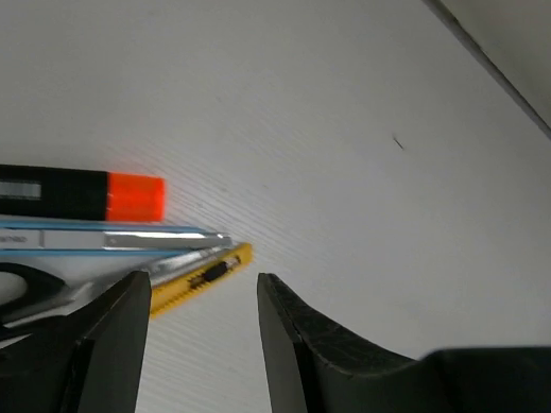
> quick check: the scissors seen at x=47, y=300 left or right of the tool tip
In the photo, the scissors seen at x=47, y=300 is found to the left of the gripper.
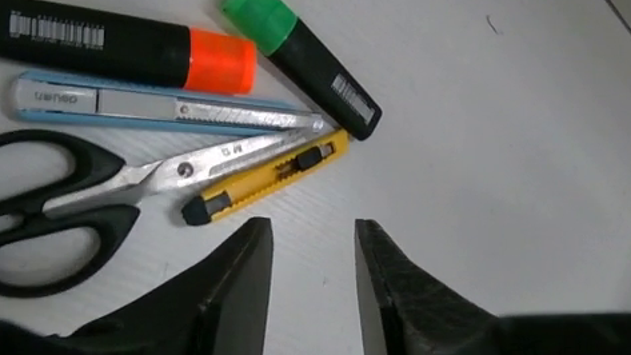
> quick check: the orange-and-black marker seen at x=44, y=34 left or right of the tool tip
In the photo, the orange-and-black marker seen at x=44, y=34 is found to the left of the gripper.
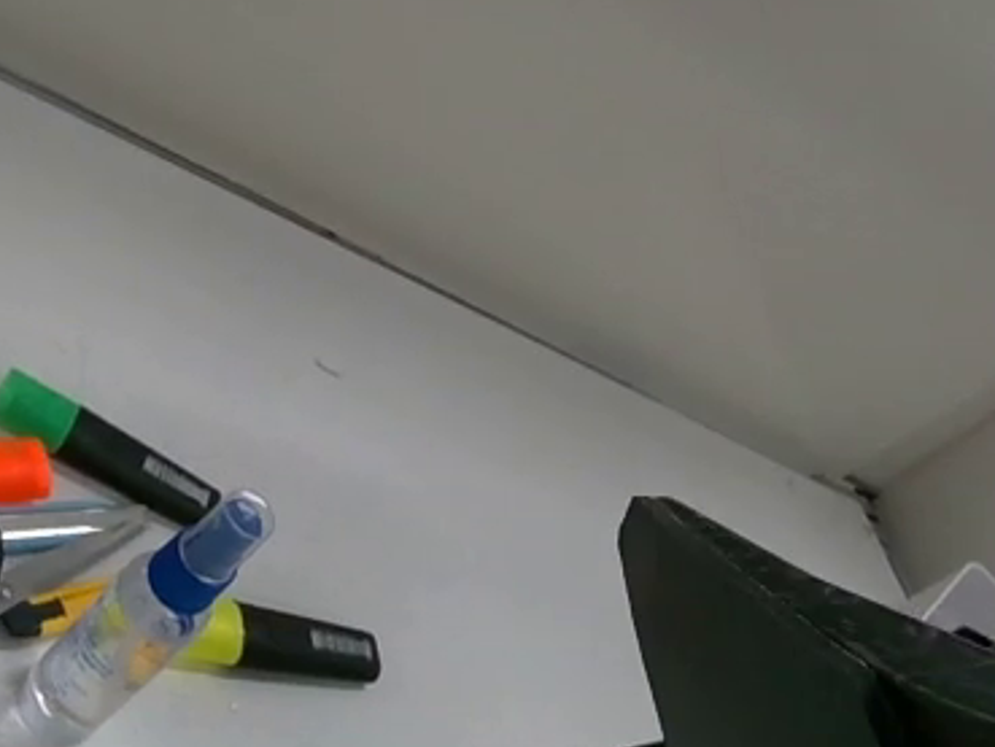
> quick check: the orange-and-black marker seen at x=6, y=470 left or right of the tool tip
In the photo, the orange-and-black marker seen at x=6, y=470 is found to the left of the gripper.
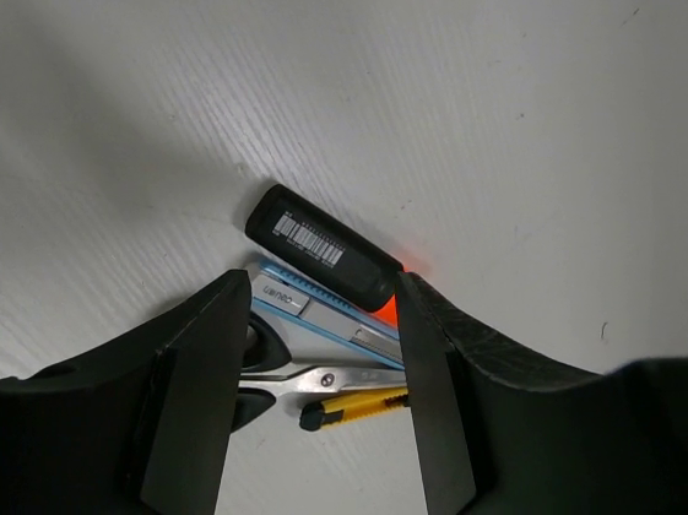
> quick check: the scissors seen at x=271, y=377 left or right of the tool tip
In the photo, the scissors seen at x=271, y=377 is found to the left of the gripper.
